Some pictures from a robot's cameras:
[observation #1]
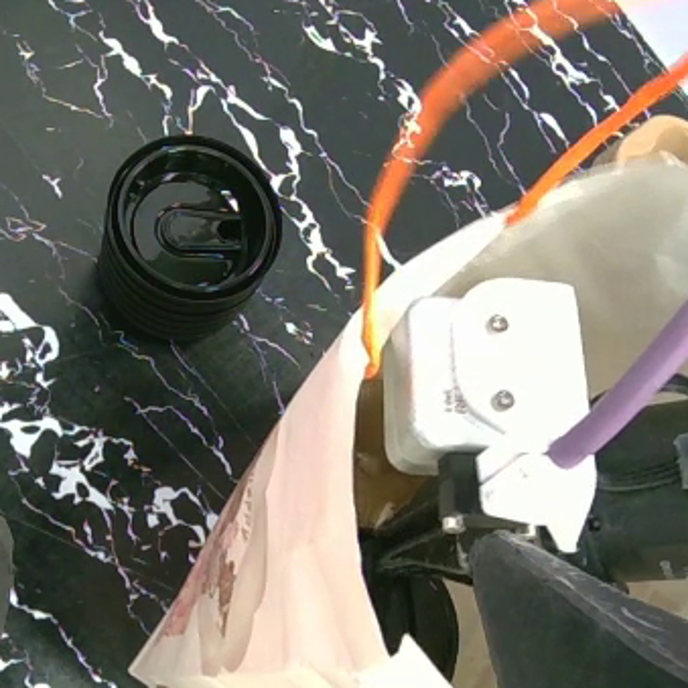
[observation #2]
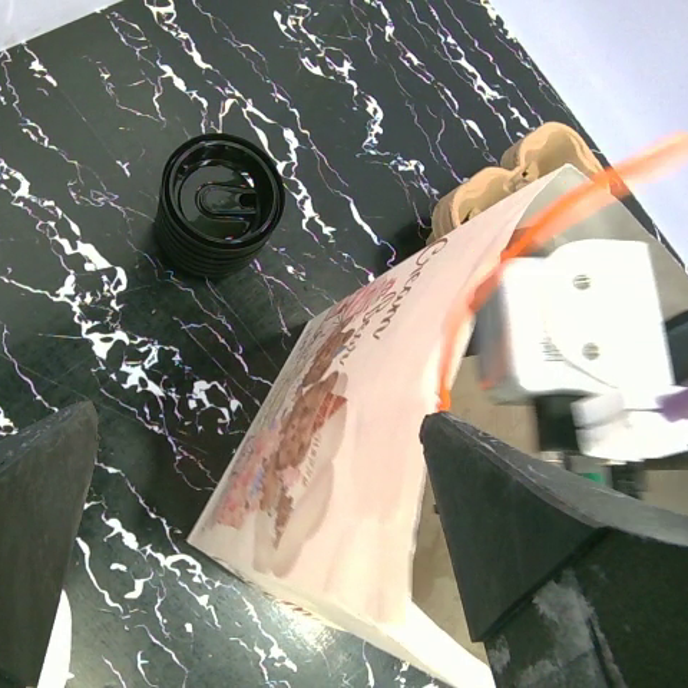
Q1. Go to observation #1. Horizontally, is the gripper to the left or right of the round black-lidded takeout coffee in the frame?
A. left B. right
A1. B. right

